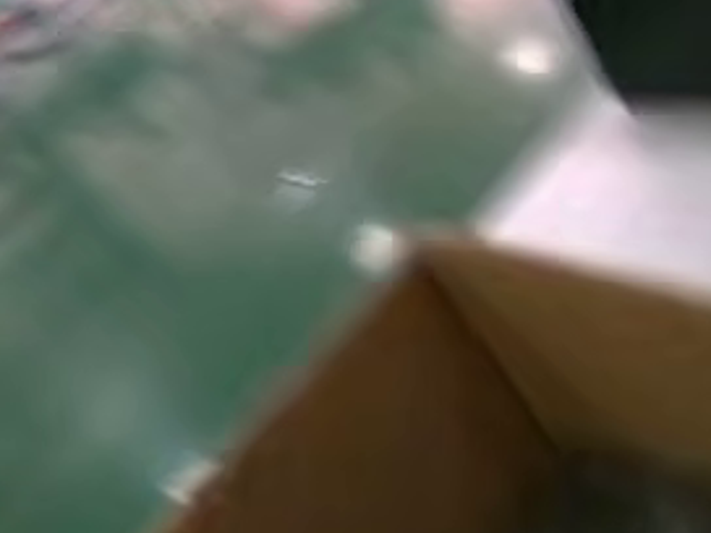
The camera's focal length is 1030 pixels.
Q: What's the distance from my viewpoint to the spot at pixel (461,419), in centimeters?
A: 36.9 cm.
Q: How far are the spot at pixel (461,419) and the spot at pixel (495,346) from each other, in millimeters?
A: 30 mm.
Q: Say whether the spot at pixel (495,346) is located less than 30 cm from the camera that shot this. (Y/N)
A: N.
